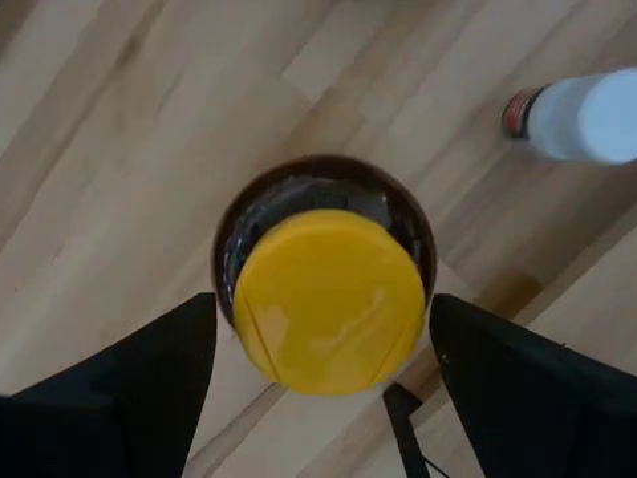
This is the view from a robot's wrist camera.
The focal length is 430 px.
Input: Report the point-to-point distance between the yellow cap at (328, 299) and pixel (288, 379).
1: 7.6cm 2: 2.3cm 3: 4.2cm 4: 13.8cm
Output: 2: 2.3cm
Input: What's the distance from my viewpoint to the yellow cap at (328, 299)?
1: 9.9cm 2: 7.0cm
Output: 1: 9.9cm
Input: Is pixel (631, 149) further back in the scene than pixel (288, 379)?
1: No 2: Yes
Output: 2: Yes
